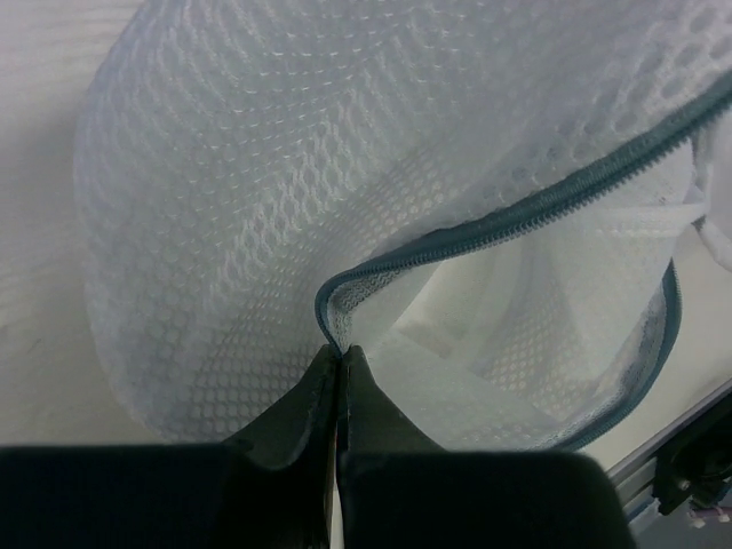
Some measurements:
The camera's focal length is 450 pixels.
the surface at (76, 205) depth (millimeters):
113
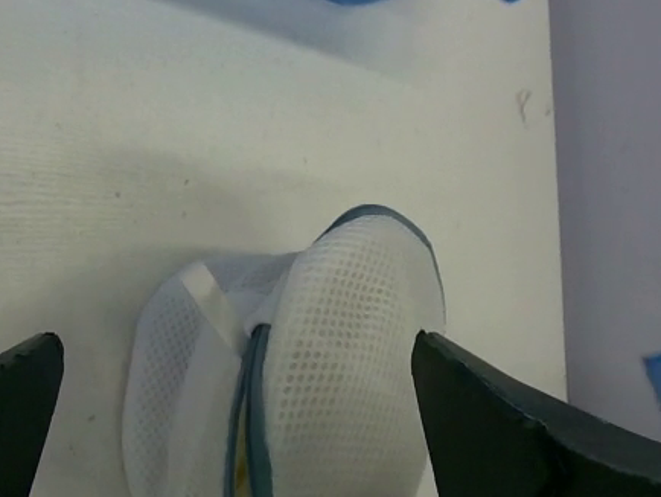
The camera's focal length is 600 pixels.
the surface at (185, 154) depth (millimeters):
326
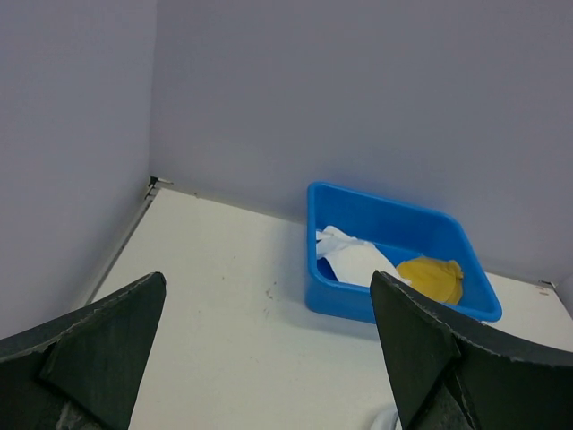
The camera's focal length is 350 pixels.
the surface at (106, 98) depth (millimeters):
555
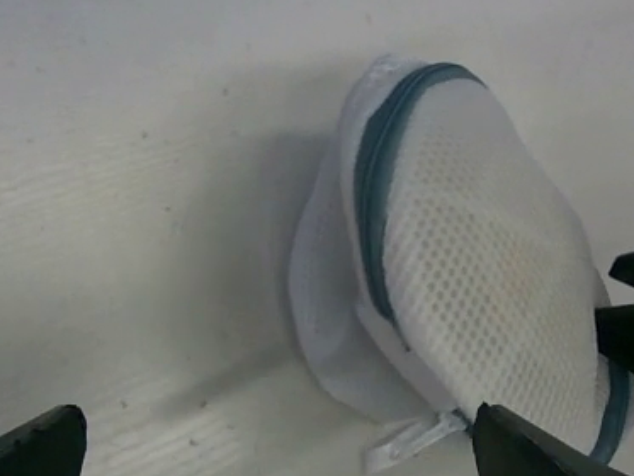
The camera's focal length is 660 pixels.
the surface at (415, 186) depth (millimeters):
216
